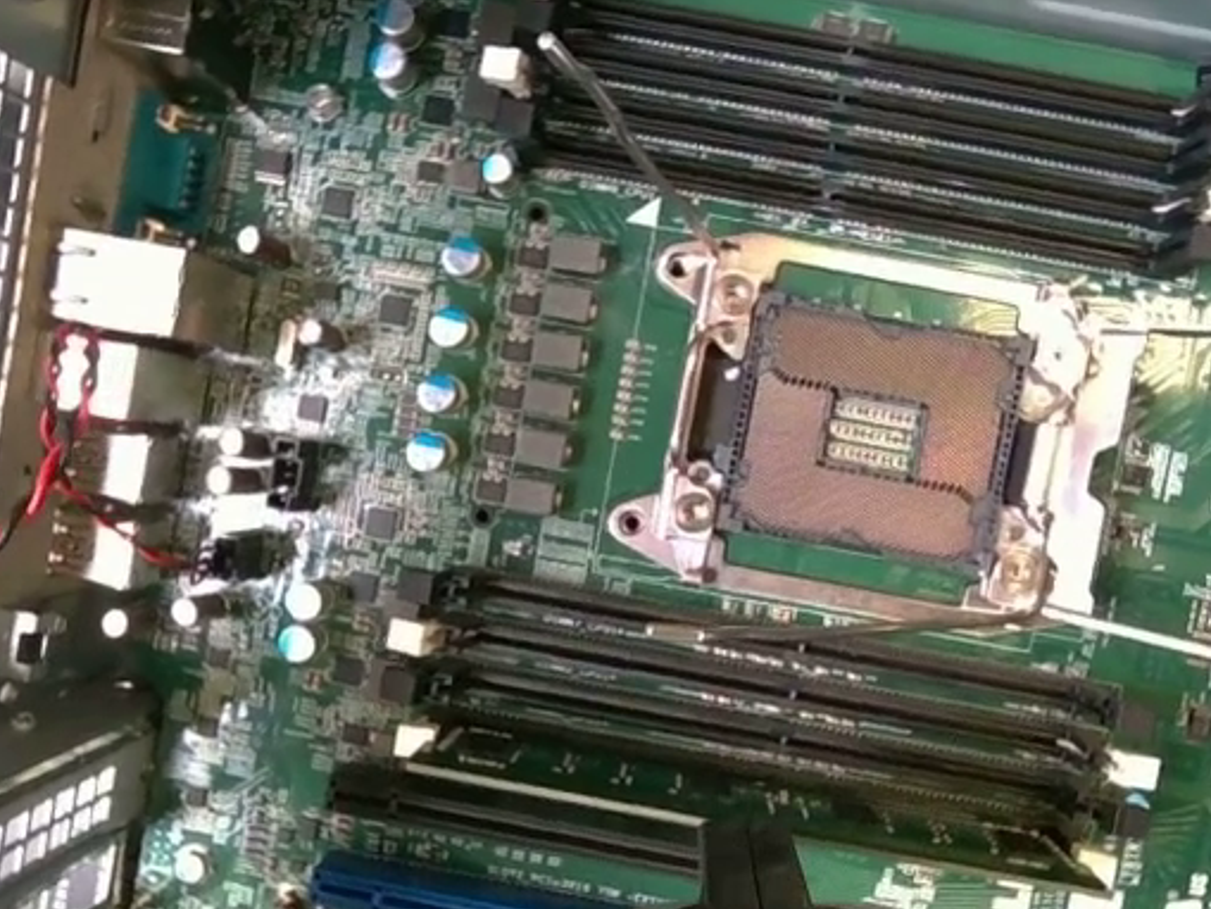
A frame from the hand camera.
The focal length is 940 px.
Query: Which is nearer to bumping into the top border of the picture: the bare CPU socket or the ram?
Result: the bare CPU socket
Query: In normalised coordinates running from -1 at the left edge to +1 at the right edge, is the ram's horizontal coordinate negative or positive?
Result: positive
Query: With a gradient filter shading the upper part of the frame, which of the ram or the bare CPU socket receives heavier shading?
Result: the bare CPU socket
